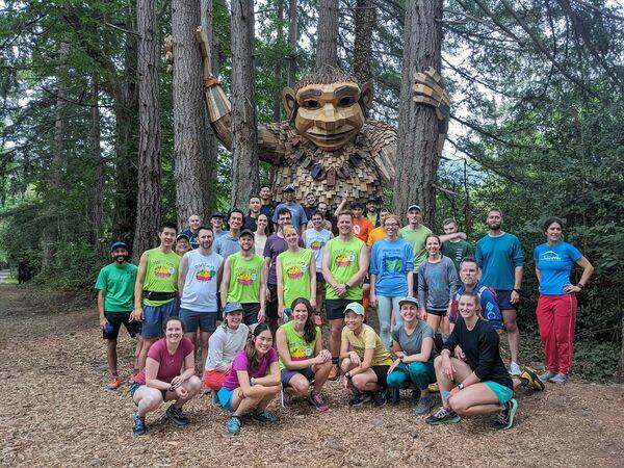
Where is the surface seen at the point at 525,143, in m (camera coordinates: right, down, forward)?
(4.19, -1.78, 10.02)

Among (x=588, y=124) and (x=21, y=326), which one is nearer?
(x=588, y=124)

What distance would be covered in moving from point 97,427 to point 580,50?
783 cm

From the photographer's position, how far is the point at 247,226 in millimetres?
6301

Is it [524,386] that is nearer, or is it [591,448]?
[591,448]

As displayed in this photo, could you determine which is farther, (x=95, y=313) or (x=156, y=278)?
(x=95, y=313)

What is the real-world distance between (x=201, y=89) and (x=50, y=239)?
1011cm

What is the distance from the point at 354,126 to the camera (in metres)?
7.69

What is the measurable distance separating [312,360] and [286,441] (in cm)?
71

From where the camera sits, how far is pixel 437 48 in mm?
6531

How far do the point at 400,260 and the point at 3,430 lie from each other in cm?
367

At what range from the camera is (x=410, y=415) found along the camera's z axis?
4.16 meters

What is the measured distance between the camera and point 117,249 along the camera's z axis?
5211 mm

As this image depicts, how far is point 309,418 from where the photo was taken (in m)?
4.17

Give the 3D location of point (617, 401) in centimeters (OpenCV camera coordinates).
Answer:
(265, 146, 443)

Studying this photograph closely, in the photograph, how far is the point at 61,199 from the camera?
1162cm

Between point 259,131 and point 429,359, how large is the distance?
4.97 meters

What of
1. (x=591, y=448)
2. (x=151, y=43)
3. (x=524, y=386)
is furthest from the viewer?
(x=151, y=43)

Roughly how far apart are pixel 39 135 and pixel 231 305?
11282mm

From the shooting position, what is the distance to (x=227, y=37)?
12.0 m

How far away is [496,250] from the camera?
5.13 meters

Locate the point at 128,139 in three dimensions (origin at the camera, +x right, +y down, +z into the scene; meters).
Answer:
(-3.61, -1.85, 10.05)

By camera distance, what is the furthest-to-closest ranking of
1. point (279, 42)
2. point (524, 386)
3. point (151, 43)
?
point (279, 42), point (151, 43), point (524, 386)
